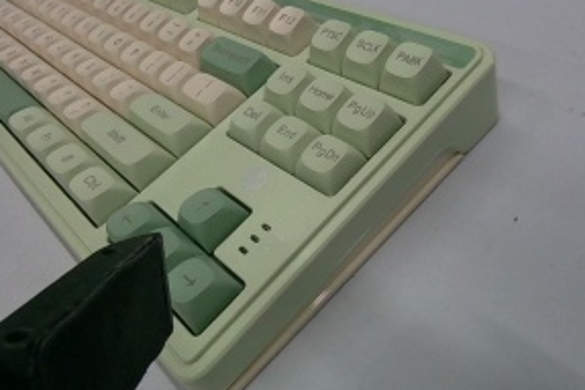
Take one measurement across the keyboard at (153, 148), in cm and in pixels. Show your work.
Real size: about 15.0 cm
Endpoints: (53, 230), (333, 2)
Size in the image = sqrt((333 - 53)^2 + (230 - 2)^2) = 361 px
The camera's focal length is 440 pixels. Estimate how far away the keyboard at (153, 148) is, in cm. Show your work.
Distance = focal length * real size / size in the image = 440 * 15.0 / 361 = 18.3 cm
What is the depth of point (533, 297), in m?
0.14
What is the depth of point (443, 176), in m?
0.17
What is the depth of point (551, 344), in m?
0.13
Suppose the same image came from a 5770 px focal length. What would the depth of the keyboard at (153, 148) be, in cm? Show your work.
Distance = focal length * real size / size in the image = 5770 * 15.0 / 361 = 239.8 cm
